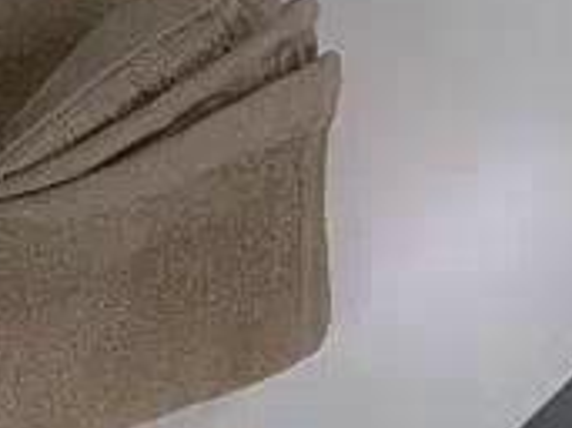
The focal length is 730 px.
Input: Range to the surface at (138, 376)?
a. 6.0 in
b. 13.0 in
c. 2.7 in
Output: b
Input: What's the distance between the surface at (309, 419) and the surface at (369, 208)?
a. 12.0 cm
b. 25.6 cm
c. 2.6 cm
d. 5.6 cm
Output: a
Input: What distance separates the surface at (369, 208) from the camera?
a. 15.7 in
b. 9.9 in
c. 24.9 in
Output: a
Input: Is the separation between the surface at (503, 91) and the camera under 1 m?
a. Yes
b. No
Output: a
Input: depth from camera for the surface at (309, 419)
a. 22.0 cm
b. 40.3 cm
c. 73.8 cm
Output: b
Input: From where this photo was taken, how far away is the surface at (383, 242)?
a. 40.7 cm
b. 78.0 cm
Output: a
